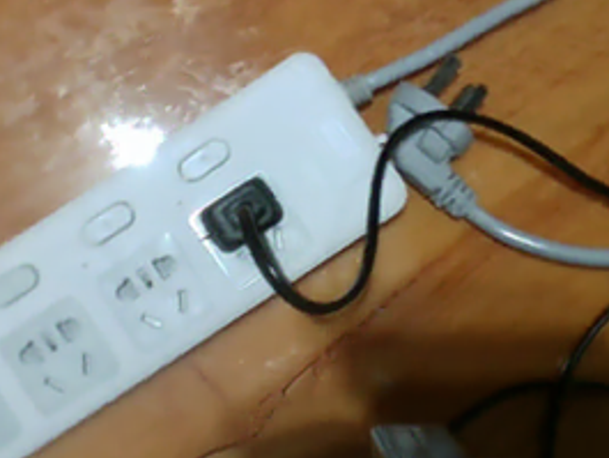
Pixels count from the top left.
Prompt: does the camera sit more than 0.2 meters from pixel (584, 164)
Response: yes

Prompt: How far is pixel (564, 240) to pixel (492, 150)? Use a full sentence.
Response: As the crow flies, pixel (564, 240) to pixel (492, 150) is 0.045 meters.

Prompt: Give me the range from the camera to pixel (99, 162). Use a full sentence.
Response: Looking through the camera, pixel (99, 162) is about 0.405 meters away.

Prompt: depth of pixel (56, 279)
Use a full sentence.
Response: In camera coordinates, pixel (56, 279) has a depth of 0.372 meters.

